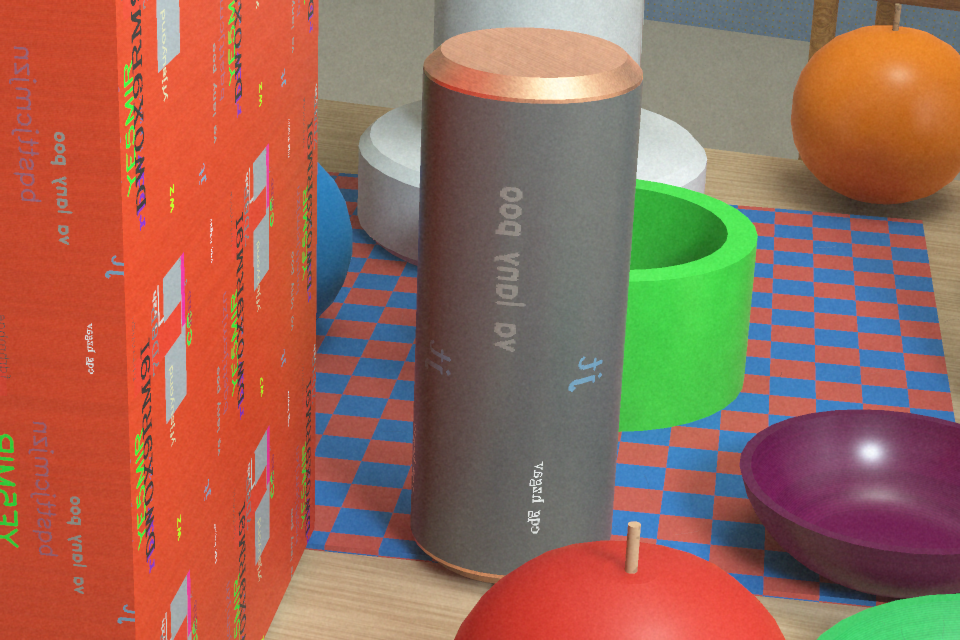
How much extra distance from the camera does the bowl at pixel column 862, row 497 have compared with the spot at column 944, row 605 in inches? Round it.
3
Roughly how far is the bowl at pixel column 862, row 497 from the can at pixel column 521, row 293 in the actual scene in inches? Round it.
5
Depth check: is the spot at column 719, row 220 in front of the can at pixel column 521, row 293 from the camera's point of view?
no
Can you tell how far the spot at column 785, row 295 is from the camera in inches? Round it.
28
